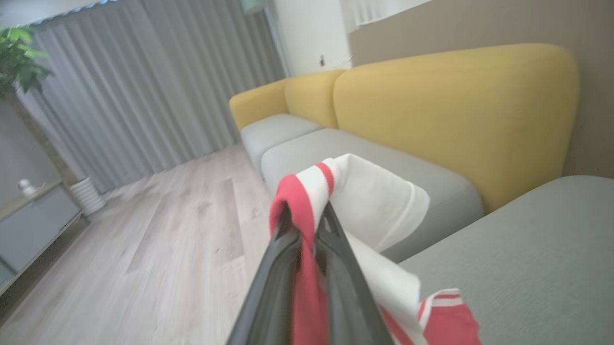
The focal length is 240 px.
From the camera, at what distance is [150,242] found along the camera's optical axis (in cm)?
162.0

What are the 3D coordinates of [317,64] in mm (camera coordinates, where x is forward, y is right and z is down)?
(2305, 104, -1168)

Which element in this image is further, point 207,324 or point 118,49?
point 118,49

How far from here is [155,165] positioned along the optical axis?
3287 millimetres

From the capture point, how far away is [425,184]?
28.59 inches

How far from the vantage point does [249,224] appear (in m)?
1.47

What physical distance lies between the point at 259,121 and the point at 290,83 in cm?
51.3

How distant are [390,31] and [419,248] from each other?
1.22 m

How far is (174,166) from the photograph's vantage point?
3.36 metres

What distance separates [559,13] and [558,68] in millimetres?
232

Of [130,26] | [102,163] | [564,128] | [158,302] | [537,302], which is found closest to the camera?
[537,302]

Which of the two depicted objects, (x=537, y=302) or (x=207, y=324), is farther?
(x=207, y=324)

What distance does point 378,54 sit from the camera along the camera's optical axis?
1.45 m

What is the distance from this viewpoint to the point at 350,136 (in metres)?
1.31

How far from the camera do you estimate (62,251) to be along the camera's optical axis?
1.89 m

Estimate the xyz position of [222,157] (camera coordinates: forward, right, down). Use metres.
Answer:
(3.045, -1.098, -0.331)

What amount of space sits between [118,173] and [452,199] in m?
3.93

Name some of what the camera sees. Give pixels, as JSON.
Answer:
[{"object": "garment", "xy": [374, 201]}]
